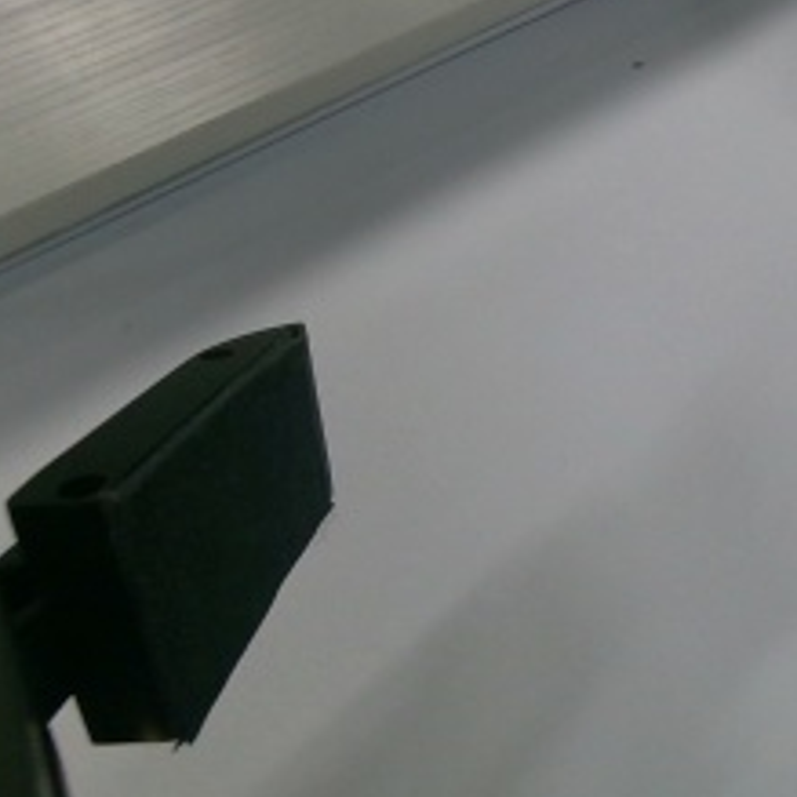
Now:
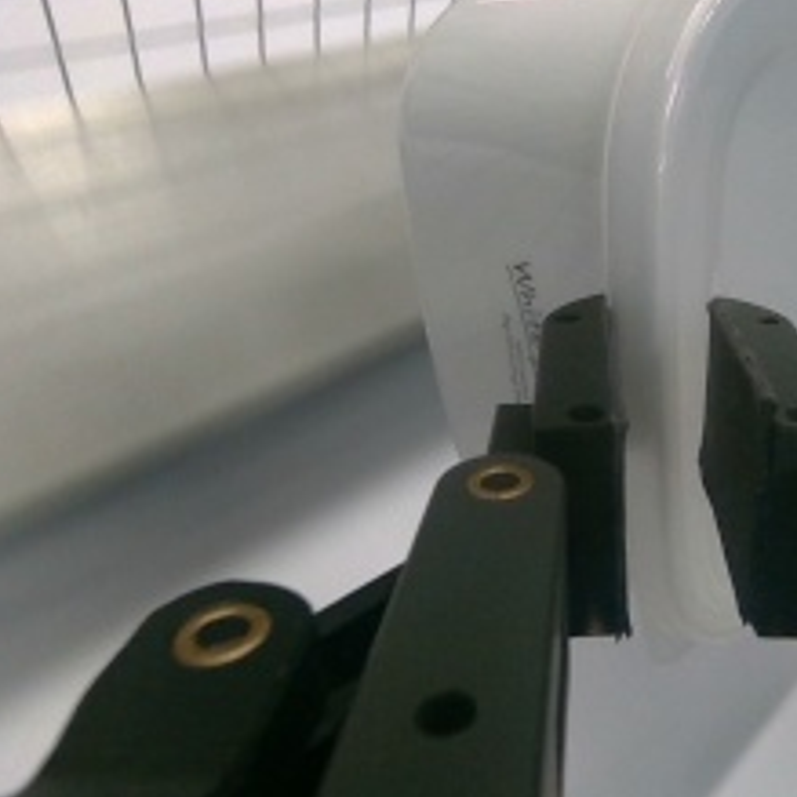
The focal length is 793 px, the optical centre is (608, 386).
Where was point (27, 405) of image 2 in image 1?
[148, 66]
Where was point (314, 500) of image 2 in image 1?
[468, 156]
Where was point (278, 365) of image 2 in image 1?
[407, 16]
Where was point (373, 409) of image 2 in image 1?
[518, 71]
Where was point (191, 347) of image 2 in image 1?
[310, 6]
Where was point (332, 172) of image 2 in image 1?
out of view
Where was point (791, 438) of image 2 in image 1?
on the gripper
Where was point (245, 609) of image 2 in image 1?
on the gripper
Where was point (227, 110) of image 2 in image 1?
out of view
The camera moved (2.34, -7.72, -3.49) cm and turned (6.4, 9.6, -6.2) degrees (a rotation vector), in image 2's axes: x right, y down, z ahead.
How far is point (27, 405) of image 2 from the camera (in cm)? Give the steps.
In image 1: (148, 66)
Lens distortion: small
Corrected for the turn = (148, 66) rotated by (-6.4, -9.6, 6.2) degrees = (13, 77)
Parallax in y = 77 - 405 = -328 px
Pixels from centre = 77 - 386 = -309 px
Depth = (focal length * move down - pixels from centre * move ahead) / parallax = (793 * (-7.72) - (-309) * (-3.49)) / (-328) = (-6121.96 - 1078.41) / (-328) = -7200.37 / (-328) = 22.0 cm
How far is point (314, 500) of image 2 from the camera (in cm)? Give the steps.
In image 1: (468, 156)
Lens distortion: small
Corrected for the turn = (468, 156) rotated by (-6.4, -9.6, 6.2) degrees = (353, 221)
Parallax in y = 221 - 500 = -279 px
Pixels from centre = 221 - 386 = -165 px
Depth = (focal length * move down - pixels from centre * move ahead) / parallax = (793 * (-7.72) - (-165) * (-3.49)) / (-279) = (-6121.96 - 575.85) / (-279) = -6697.81 / (-279) = 24.0 cm
